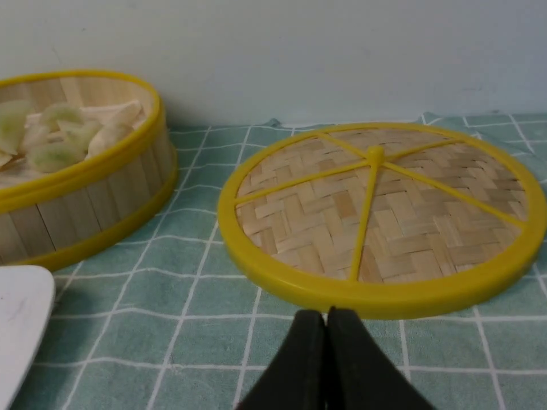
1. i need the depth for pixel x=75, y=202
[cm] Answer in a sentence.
Pixel x=75, y=202 lies at roughly 39 centimetres from the camera.
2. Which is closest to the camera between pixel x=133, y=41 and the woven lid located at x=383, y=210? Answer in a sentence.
Out of pixel x=133, y=41 and the woven lid located at x=383, y=210, closest to the camera is the woven lid located at x=383, y=210.
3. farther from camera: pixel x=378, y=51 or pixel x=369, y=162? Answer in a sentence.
As for pixel x=378, y=51 and pixel x=369, y=162, the farther away is pixel x=378, y=51.
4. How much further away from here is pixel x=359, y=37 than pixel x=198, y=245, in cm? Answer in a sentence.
The distance from the camera to pixel x=359, y=37 exceeds that to pixel x=198, y=245 by 11 centimetres.
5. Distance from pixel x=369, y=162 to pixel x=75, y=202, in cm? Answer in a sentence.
The direct distance between pixel x=75, y=202 and pixel x=369, y=162 works out to 22 centimetres.
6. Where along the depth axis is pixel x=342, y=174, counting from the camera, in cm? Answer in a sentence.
In camera coordinates, pixel x=342, y=174 has a depth of 41 centimetres.
